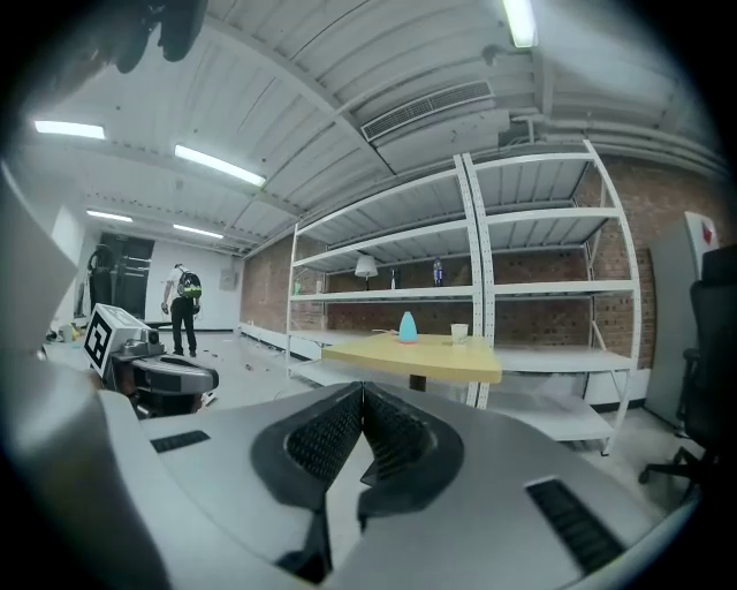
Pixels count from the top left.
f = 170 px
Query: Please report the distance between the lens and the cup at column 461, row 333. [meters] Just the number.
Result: 0.63
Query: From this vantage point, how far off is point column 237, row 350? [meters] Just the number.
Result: 2.81
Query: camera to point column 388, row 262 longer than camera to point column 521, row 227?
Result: yes
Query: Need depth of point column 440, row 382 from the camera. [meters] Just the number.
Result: 1.55
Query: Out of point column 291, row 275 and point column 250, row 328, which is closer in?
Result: point column 291, row 275
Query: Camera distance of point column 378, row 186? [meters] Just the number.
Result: 2.12
